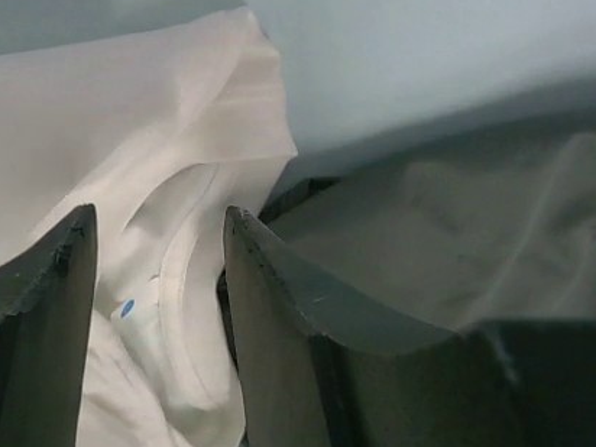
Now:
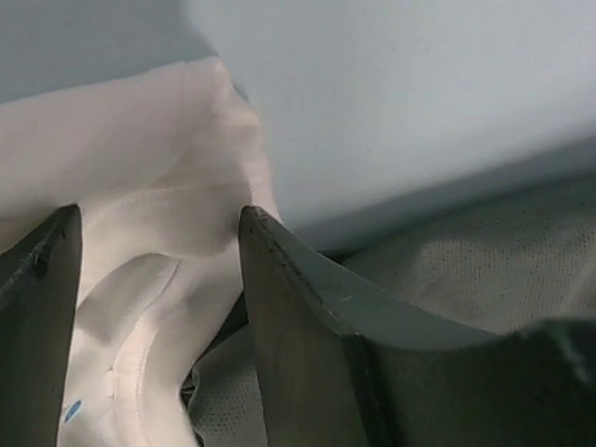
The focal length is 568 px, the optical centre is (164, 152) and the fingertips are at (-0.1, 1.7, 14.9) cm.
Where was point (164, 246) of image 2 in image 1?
[205, 156]
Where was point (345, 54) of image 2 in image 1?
[342, 5]
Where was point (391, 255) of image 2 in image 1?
[383, 173]
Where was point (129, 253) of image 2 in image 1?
[176, 167]
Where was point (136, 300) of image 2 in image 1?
[181, 204]
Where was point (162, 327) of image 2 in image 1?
[202, 232]
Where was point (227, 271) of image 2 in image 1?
[258, 173]
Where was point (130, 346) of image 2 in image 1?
[175, 250]
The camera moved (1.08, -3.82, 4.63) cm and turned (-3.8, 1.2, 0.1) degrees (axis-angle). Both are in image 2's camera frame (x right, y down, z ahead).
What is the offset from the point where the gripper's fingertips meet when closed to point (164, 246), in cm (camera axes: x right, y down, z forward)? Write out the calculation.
Same point in image 1: (205, 156)
Lens distortion: small
Without the rotation = (205, 156) rotated by (3.8, -1.2, -0.1) degrees = (193, 118)
Disparity in y = 118 - 246 = -128 px
Pixels from centre = 118 - 152 = -34 px
Depth = (focal length * move down - pixels from centre * move ahead) / disparity = (568 * (-3.82) - (-34) * 4.63) / (-128) = (-2169.76 - (-157.42)) / (-128) = -2012.34 / (-128) = 15.7 cm
Right of the camera = (x - centre x) * depth / focal length = (164 - 164) * 15.7 / 568 = 0.0 cm
Down from the camera = (y - centre y) * depth / focal length = (246 - 152) * 15.7 / 568 = 2.6 cm
Offset = (right, down, depth) - fingertips = (0.0, 2.6, 15.7) - (-0.1, 1.7, 14.9) = (0.1, 0.9, 0.8) cm
Would closing now pinch that exact spot? maybe
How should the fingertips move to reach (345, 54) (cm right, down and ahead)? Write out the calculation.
Same point in image 1: (342, 5)
Lens distortion: small
Without the rotation = (342, 5) rotated by (3.8, -1.2, -0.1) degrees = (332, -35)
Disparity in y = -35 - 54 = -89 px
Pixels from centre = -35 - 152 = -187 px
Depth = (focal length * move down - pixels from centre * move ahead) / disparity = (568 * (-3.82) - (-187) * 4.63) / (-89) = (-2169.76 - (-865.81)) / (-89) = -1303.95 / (-89) = 14.7 cm
Right of the camera = (x - centre x) * depth / focal length = (345 - 164) * 14.7 / 568 = 4.7 cm
Down from the camera = (y - centre y) * depth / focal length = (54 - 152) * 14.7 / 568 = -2.5 cm
Offset = (right, down, depth) - fingertips = (4.7, -2.5, 14.7) - (-0.1, 1.7, 14.9) = (4.8, -4.2, -0.2) cm
Would closing now pinch that exact spot? no
